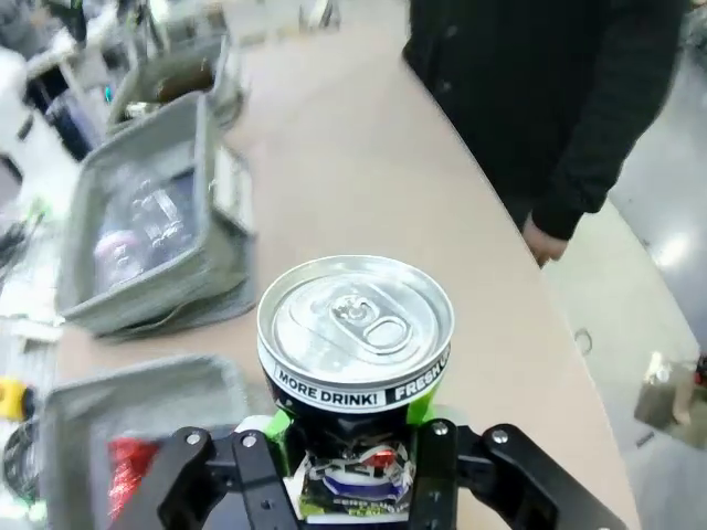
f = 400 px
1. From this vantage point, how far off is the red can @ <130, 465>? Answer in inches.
The depth of the red can @ <130, 465> is 11.1 in.
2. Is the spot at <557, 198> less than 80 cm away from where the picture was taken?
yes
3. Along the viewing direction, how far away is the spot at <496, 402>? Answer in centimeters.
In this image, the depth of the spot at <496, 402> is roughly 33.3 cm.
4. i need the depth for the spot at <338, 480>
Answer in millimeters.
Along the camera's viewing axis, the spot at <338, 480> is 109 mm out.
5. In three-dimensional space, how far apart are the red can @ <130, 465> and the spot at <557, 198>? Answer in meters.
The actual distance between the red can @ <130, 465> and the spot at <557, 198> is close to 0.580 m.
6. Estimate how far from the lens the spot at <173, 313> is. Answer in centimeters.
The range from the camera to the spot at <173, 313> is 37.0 cm.
